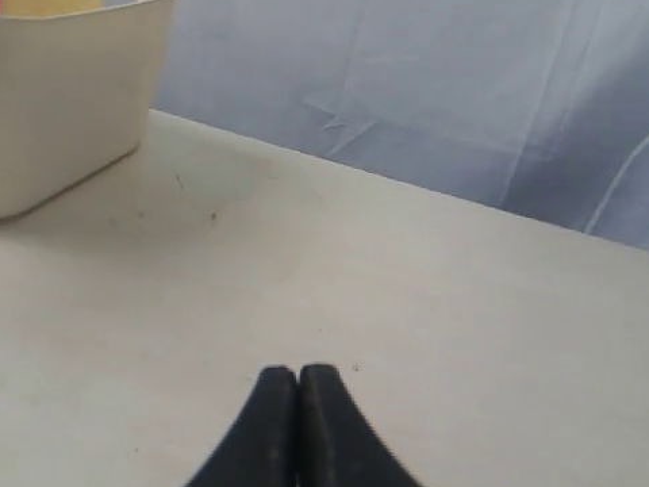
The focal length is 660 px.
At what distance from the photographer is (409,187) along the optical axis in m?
0.702

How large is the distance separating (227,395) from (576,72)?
1.837 ft

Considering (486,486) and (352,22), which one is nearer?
(486,486)

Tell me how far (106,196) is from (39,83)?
5.07 inches

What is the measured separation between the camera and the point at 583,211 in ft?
2.751

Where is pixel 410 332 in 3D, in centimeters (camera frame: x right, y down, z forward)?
(6.1, 6.3, 47.7)

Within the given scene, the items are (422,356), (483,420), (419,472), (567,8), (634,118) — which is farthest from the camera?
(634,118)

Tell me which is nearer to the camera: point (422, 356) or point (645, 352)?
point (422, 356)

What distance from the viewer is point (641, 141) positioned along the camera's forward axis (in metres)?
0.776

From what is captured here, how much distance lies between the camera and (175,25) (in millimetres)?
768

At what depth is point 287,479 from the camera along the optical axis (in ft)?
0.275

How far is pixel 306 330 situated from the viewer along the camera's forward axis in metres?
0.444

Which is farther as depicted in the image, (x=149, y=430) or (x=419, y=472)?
(x=419, y=472)

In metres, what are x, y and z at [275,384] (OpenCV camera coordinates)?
(-0.008, 0.023, 0.107)

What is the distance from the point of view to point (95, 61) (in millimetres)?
451

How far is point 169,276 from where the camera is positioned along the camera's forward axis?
0.453 m

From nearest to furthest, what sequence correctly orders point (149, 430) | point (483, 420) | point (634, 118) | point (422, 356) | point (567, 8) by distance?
point (149, 430) < point (483, 420) < point (422, 356) < point (567, 8) < point (634, 118)

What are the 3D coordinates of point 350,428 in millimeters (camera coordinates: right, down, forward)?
(4, 25, 93)

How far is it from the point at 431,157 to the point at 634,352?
35.3 centimetres

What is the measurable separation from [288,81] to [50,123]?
38.9 cm

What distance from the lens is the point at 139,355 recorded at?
38.2 centimetres

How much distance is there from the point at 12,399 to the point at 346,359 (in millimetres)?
197

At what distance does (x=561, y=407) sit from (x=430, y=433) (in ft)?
0.358
